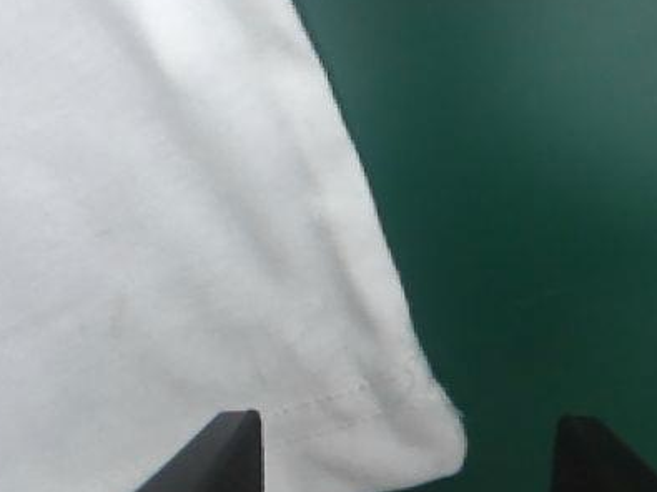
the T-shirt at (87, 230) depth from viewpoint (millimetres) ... 150
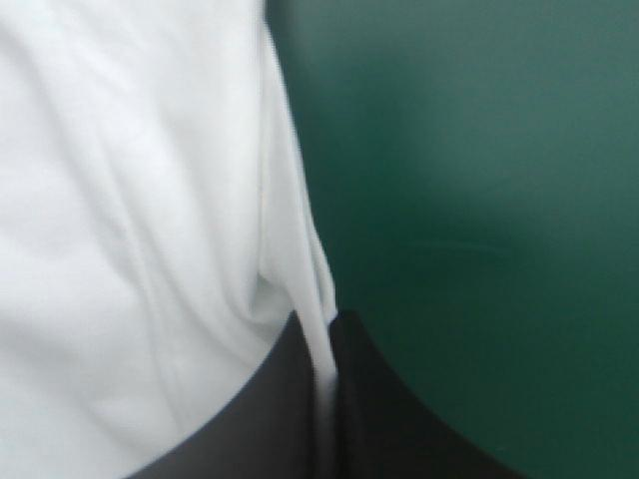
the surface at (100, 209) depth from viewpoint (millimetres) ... 154
